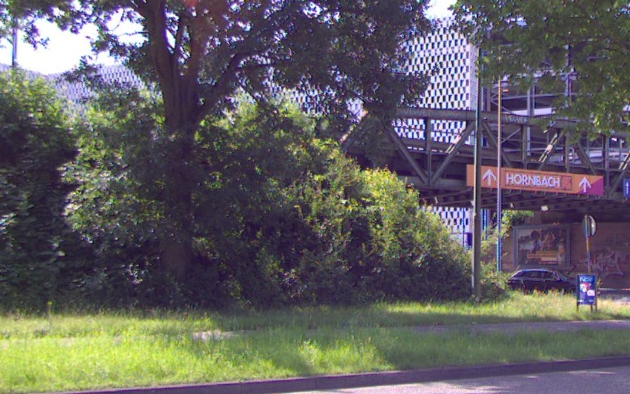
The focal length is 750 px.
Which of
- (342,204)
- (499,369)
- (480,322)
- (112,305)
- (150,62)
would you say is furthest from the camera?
(342,204)

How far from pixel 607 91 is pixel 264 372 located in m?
13.8

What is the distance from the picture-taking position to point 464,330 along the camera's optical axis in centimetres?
1408

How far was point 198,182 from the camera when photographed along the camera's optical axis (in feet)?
68.3

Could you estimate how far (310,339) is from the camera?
37.6 feet

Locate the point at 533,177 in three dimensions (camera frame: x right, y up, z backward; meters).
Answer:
(11.22, 0.99, -37.78)

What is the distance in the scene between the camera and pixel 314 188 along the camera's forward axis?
85.3 feet

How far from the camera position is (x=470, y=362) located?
10727 millimetres

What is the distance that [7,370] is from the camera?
349 inches

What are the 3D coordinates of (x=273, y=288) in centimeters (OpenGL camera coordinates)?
(-118, -262, -2250)

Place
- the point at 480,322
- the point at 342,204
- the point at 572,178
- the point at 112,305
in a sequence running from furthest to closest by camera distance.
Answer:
the point at 572,178, the point at 342,204, the point at 112,305, the point at 480,322

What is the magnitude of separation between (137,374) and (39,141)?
15.8 m

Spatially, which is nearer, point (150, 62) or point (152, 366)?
point (152, 366)

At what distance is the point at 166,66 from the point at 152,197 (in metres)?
3.46

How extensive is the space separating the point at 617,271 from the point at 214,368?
43748 mm

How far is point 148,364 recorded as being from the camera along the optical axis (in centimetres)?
953

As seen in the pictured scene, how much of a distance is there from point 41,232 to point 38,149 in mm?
2668

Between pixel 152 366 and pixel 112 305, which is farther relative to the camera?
pixel 112 305

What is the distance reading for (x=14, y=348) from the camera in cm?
1002

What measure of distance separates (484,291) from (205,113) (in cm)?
1060

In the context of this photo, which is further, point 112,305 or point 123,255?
point 123,255

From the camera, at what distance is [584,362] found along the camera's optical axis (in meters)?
11.6

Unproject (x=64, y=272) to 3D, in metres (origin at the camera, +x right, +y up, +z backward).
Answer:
(-6.66, -1.98, -21.15)
